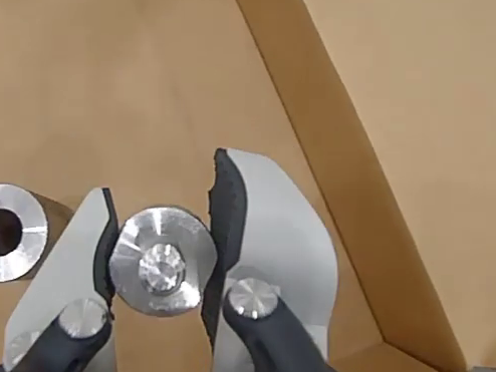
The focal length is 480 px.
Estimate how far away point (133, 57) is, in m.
0.237
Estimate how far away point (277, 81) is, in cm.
22.1
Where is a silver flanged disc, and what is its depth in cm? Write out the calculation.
Position in the image: (163, 257)
Endpoints: (143, 312), (181, 209)
Apparent size = √((181 − 143)² + (312 − 209)²) = 110 px
True size ≈ 2.5 cm
Distance = focal length × true size / apparent size = 480 × 2.5 / 110 = 10.9 cm
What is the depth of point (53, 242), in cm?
18.8
